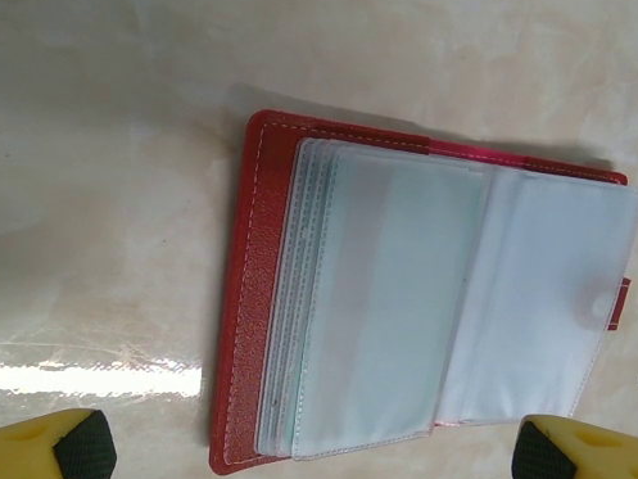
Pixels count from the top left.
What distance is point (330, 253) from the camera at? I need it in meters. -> about 0.139 m
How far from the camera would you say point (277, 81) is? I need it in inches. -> about 5.2 in
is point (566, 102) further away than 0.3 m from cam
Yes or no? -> no
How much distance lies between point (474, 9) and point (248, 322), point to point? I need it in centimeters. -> about 11.5 cm
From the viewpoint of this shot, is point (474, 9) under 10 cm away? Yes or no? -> no
